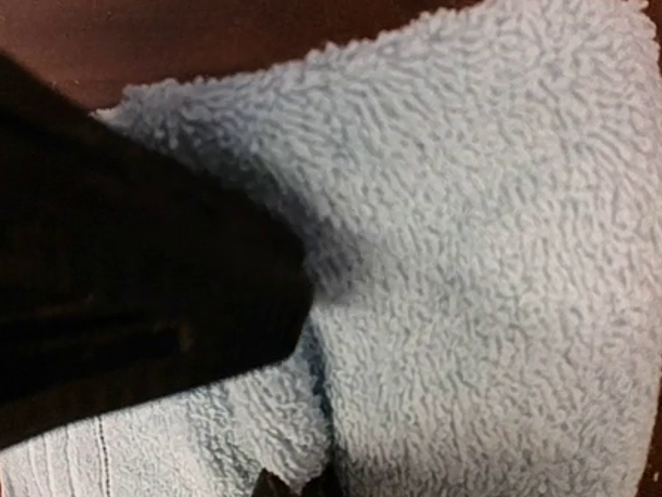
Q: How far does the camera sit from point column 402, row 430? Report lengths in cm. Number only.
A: 8.1
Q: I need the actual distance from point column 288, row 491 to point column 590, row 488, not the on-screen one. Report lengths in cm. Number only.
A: 5.2
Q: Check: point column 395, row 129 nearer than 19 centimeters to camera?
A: Yes
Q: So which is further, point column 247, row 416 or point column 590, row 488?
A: point column 247, row 416
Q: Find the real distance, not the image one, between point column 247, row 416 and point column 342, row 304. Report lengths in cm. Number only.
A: 3.2
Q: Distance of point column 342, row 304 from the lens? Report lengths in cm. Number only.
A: 8.5
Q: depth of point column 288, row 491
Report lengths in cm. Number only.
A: 8.4
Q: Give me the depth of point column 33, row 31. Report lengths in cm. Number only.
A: 15.2
